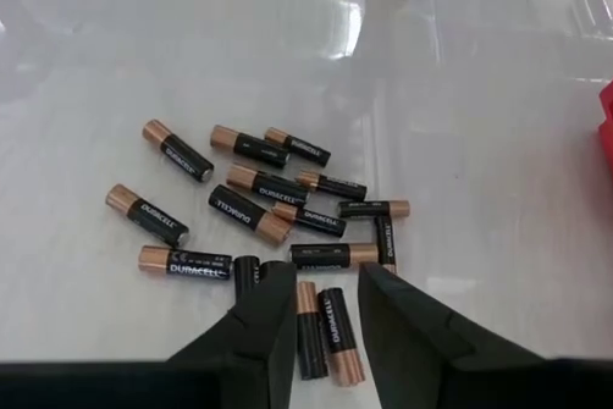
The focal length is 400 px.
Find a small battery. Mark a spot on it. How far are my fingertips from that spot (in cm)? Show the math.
Where the fingertips would meet: at (327, 284), depth ≈ 10.9 cm
Small battery: at (149, 217), depth ≈ 21.4 cm
Ahead = object depth − fingertip depth = 21.4 − 10.9 = 10.5 cm
Right of the fingertips ≈ -8.6 cm
Down from the fingertips ≈ -1.8 cm
Straight-line distance = √(ahead² + right² + down²) = √(10.5² + (-8.6)² + (-1.8)²) = 13.7 cm
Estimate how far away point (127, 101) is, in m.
0.258
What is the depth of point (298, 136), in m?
0.260
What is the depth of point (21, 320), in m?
0.199
